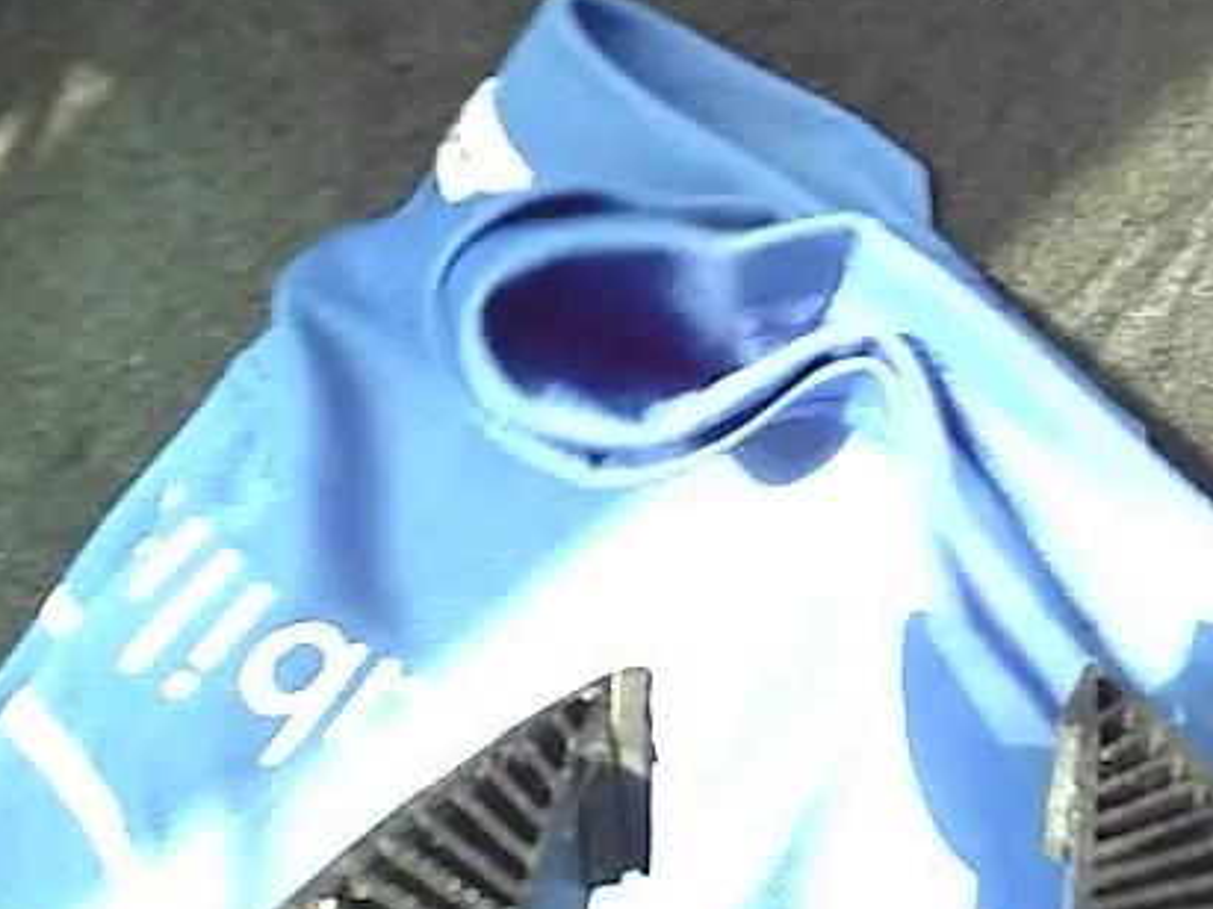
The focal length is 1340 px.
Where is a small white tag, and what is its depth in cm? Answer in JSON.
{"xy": [479, 163], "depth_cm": 17.6}
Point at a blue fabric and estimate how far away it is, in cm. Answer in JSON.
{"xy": [662, 399], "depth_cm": 17.8}
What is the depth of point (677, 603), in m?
0.18
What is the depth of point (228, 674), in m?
0.19
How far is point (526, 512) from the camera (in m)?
0.18
